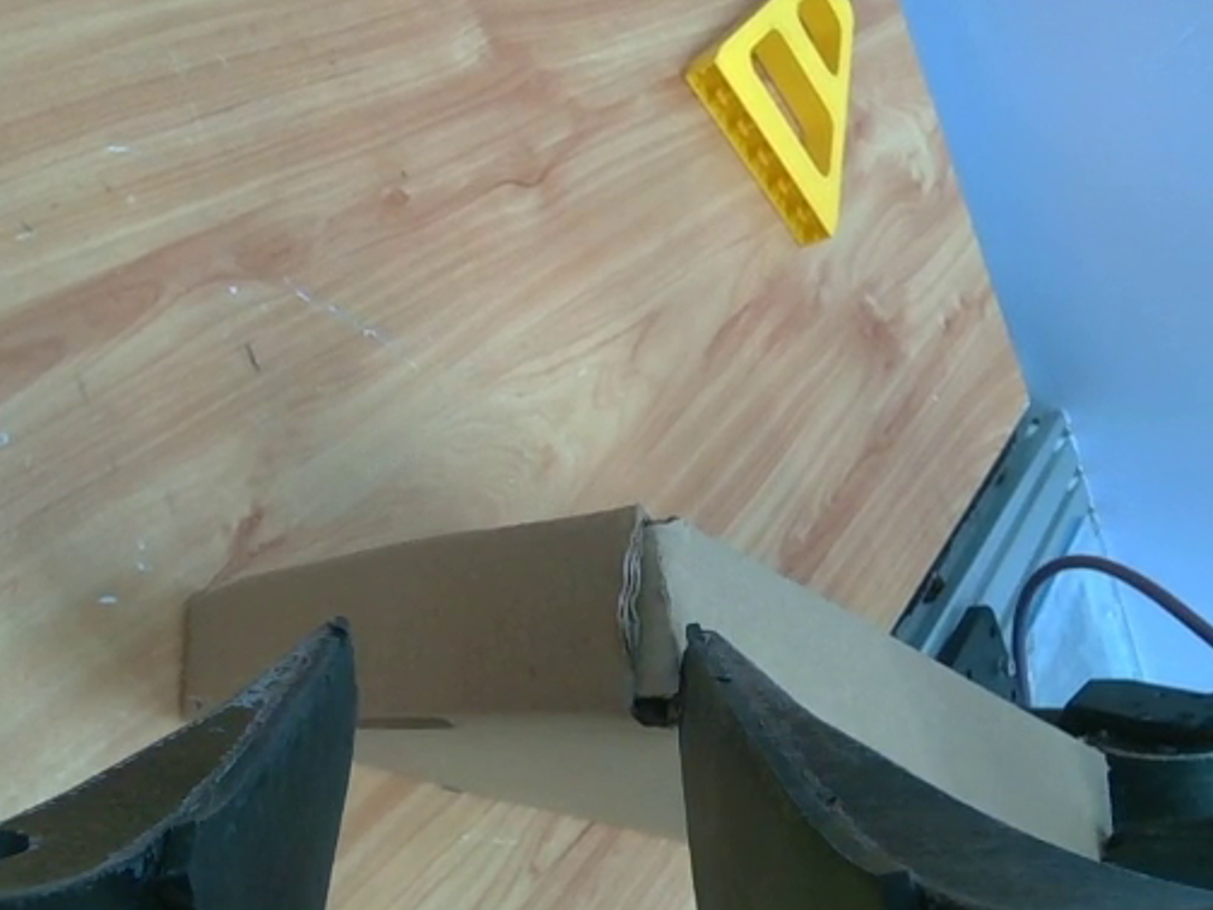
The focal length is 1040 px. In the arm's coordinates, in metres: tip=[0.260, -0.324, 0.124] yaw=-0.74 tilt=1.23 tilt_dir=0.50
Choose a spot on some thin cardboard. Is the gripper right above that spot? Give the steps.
Thin cardboard: pixel (516, 624)
Spot straight below the gripper: (163, 680)
Offset right in the picture ~ 0.020 m
Offset up in the picture ~ 0.006 m
Picture right, in the arm's axes = (cos(yaw), sin(yaw)) = (cos(-0.74), sin(-0.74)) = (0.738, -0.674)
Picture up, in the arm's axes = (-sin(yaw), cos(yaw)) = (0.674, 0.738)
Move = offset right * picture right + offset up * picture up = 0.020 * (0.738, -0.674) + 0.006 * (0.674, 0.738) = (0.019, -0.009) m
New position = tip + move = (0.260, -0.324) + (0.019, -0.009) = (0.279, -0.333) m
Distance to move = sqrt(0.019**2 + (-0.009)**2) = 0.021 m
Lined up (within 0.02 m)? 0.021 >= 0.02, so no
